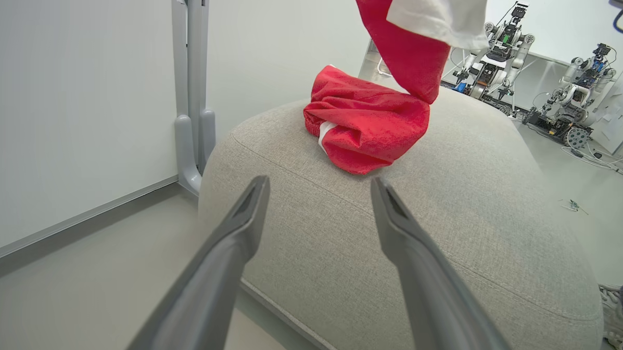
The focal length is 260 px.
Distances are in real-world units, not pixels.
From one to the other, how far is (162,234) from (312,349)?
0.404 metres

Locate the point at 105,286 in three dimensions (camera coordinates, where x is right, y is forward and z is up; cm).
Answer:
(-37.8, 45.5, -20.6)

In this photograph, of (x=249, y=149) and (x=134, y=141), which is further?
(x=134, y=141)

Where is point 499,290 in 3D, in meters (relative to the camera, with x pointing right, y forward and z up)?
(0.186, 0.246, -0.115)

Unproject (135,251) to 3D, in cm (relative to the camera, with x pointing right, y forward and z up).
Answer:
(-36.8, 52.5, -16.1)

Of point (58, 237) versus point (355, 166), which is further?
point (58, 237)

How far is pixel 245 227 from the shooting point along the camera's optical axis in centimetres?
7.8

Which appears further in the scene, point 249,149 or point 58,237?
point 58,237

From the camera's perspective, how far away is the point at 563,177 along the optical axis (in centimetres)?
175.0

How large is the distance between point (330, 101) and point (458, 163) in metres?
0.213

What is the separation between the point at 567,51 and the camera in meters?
2.317

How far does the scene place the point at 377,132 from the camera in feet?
0.922

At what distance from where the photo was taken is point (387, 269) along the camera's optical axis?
0.894 feet

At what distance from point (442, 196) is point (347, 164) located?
0.121 meters

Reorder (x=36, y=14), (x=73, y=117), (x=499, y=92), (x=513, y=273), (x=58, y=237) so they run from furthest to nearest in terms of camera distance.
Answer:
(x=499, y=92)
(x=58, y=237)
(x=73, y=117)
(x=36, y=14)
(x=513, y=273)

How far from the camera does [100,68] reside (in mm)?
401

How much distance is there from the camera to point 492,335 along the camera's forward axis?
5.2cm

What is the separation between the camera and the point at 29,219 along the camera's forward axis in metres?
0.408

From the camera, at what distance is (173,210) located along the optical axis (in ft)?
2.094

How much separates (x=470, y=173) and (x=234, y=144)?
1.115 feet

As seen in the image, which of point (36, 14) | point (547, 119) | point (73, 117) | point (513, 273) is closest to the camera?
point (513, 273)

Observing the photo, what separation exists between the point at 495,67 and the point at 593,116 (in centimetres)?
117.0

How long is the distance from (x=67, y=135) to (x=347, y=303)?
1.672 feet
